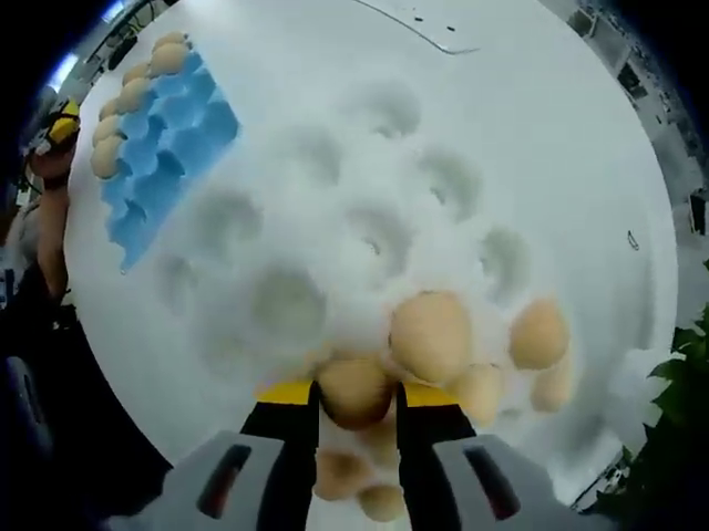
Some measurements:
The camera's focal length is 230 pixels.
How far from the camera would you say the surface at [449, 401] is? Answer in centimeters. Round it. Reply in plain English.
Measured from the camera, the surface at [449, 401] is 8 cm away.

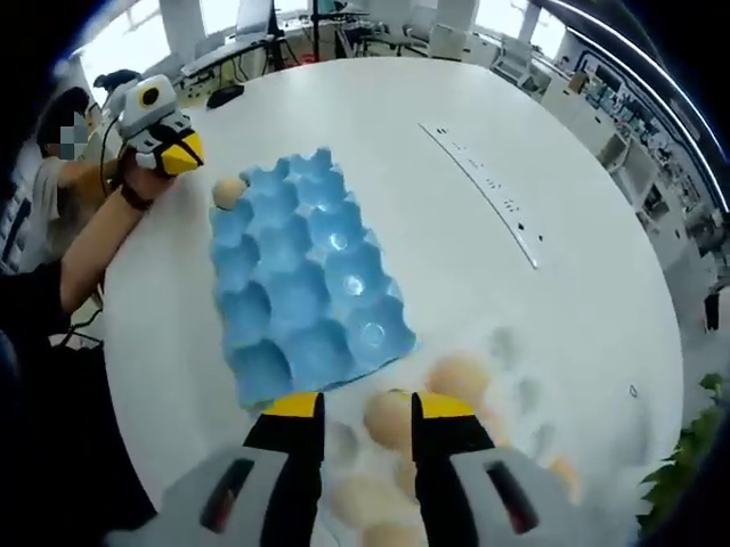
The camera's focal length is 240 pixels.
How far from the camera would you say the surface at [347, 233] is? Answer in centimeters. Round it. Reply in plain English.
Measured from the camera, the surface at [347, 233] is 21 cm away.

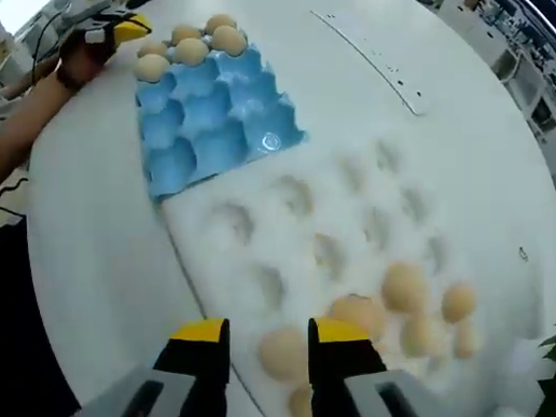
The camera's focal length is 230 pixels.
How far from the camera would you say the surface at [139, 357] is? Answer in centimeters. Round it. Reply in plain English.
Measured from the camera, the surface at [139, 357] is 15 cm away.

